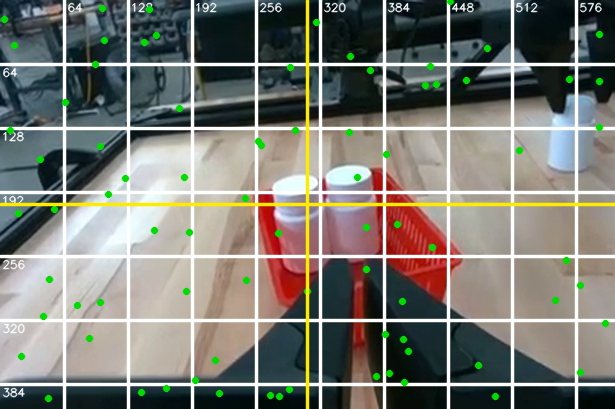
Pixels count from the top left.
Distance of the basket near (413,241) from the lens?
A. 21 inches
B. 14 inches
B
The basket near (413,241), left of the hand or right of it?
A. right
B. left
A
